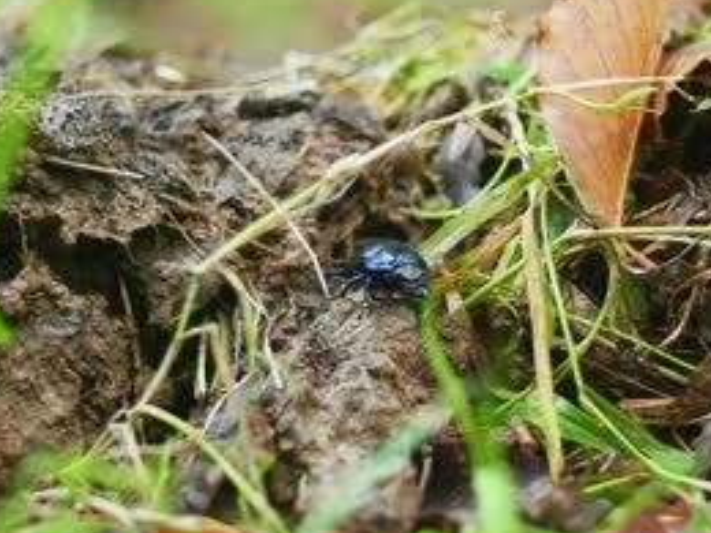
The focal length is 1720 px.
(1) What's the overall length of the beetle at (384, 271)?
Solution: 1.9 centimeters
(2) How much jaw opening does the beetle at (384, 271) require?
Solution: 1.1 centimeters
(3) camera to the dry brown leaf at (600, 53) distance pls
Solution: 34.6 centimeters
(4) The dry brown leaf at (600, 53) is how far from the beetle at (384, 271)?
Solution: 6.3 centimeters
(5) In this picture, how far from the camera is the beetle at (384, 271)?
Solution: 33.3 centimeters
